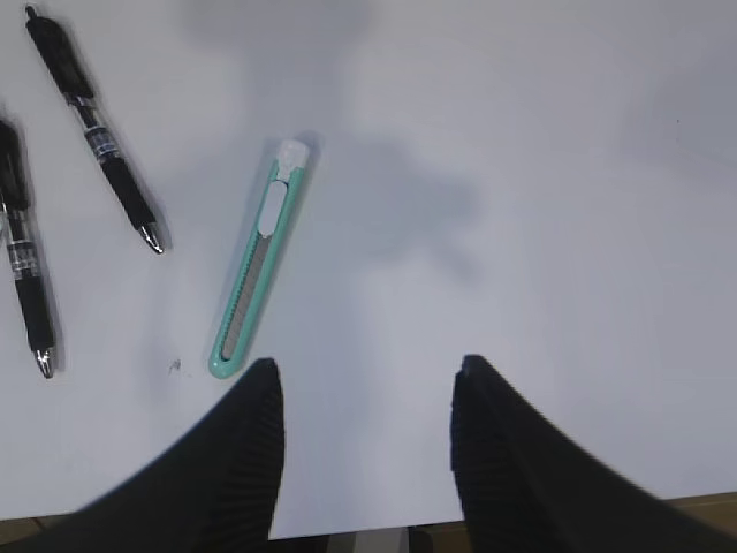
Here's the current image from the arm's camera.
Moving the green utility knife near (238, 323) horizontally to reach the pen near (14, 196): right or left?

left

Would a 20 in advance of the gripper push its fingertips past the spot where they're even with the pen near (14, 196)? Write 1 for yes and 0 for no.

1

